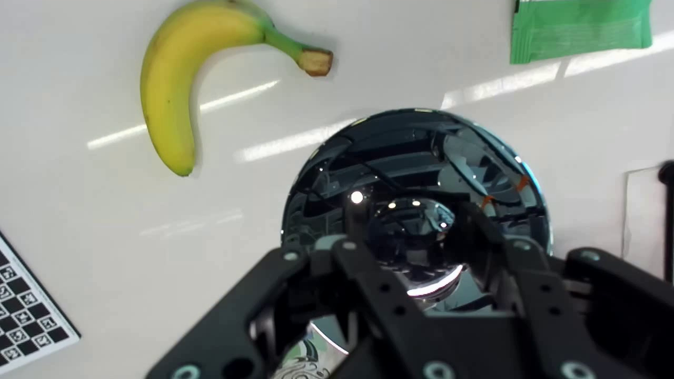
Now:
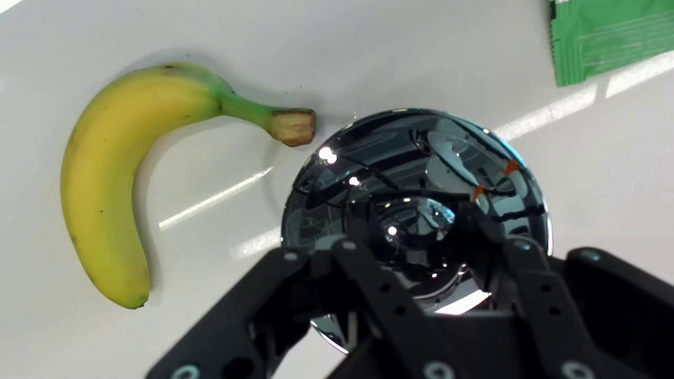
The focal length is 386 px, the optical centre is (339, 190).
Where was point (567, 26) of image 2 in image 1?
[524, 20]
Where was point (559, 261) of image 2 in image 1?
on the gripper
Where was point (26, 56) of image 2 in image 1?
out of view
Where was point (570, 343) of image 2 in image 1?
on the gripper
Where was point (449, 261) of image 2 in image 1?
moved
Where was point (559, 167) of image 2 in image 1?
[499, 122]
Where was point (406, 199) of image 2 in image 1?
moved
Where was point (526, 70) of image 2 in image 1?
[490, 47]
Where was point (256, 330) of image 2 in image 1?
on the gripper
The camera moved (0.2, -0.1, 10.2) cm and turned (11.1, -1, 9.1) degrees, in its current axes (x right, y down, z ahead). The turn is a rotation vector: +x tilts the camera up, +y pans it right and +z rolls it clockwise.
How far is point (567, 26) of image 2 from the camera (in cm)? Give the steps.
Same point in image 1: (524, 20)
Lens distortion: small
With the camera's turn undone = (524, 20) rotated by (-11.1, 1, -9.1) degrees = (497, 77)
Shift in x = 497 - 567 = -70 px
Pixels from centre = 497 - 339 = 158 px
Depth = (focal length * move right - pixels from centre * move ahead) / shift = (386 * 0.2 - 158 * 10.2) / (-70) = (77.2 - 1611.6) / (-70) = -1534.4 / (-70) = 21.9 cm
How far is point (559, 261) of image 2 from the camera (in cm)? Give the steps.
Same point in image 1: it moves with the camera, so can't triangulate
Estimated depth: about 12.6 cm
